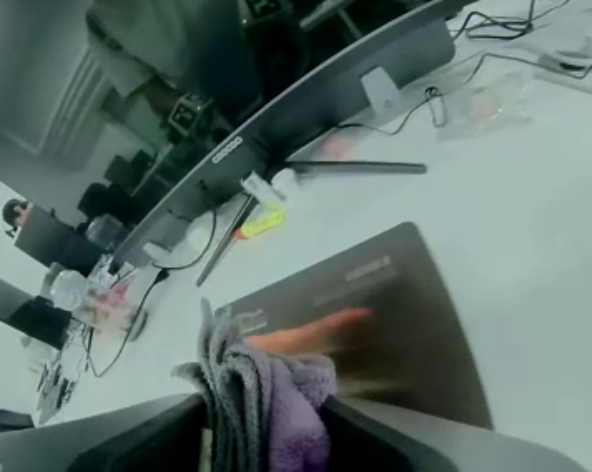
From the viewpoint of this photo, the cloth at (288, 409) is 77 millimeters away.
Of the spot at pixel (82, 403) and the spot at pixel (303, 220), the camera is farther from the spot at pixel (82, 403).
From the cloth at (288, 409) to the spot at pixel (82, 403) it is 691 millimeters.
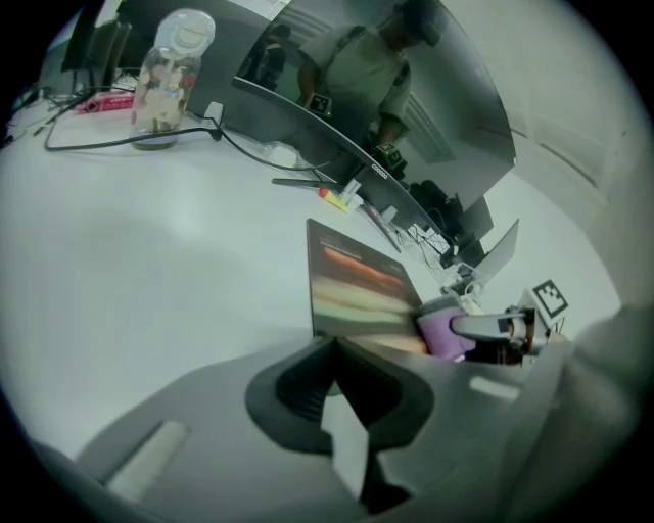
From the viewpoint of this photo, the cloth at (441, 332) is 169 millimeters away.
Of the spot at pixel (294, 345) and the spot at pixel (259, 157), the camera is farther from the spot at pixel (259, 157).
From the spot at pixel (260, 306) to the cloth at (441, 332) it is 219 millimeters.
